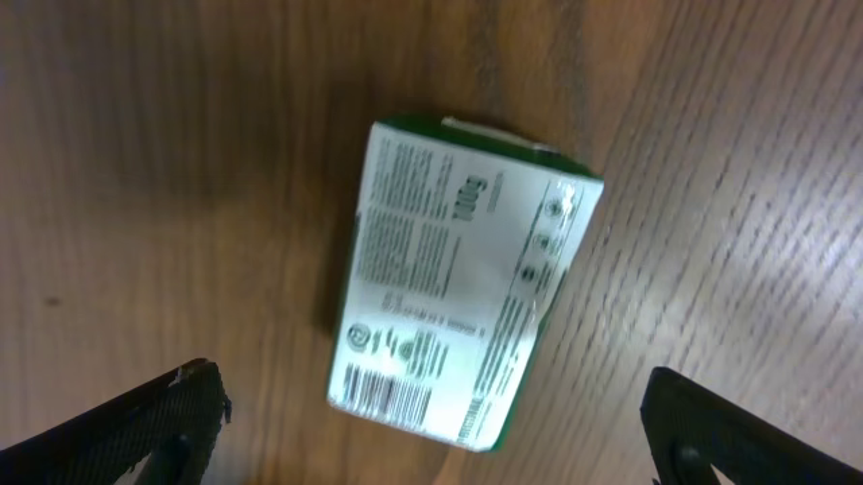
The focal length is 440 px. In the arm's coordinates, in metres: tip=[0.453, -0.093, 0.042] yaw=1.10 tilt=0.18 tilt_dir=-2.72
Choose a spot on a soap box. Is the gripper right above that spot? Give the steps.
Soap box: at (478, 202)
Where the gripper would land: (440, 342)
Gap right in the image ≈ 0.008 m
Gap up in the image ≈ 0.039 m
Image right, in the arm's axes = (cos(yaw), sin(yaw)) = (cos(1.10), sin(1.10)) = (0.454, 0.891)
Image up, in the arm's axes = (-sin(yaw), cos(yaw)) = (-0.891, 0.454)
Move = gap right · image right + gap up · image up = 0.008 · (0.454, 0.891) + 0.039 · (-0.891, 0.454) = (-0.031, 0.025) m
Goal = tip + move = (0.453, -0.093) + (-0.031, 0.025) = (0.422, -0.068) m
Distance to move = √((-0.031)² + 0.025²) = 0.040 m
Lined up (within 0.02 m)? 0.040 ≥ 0.02, so no
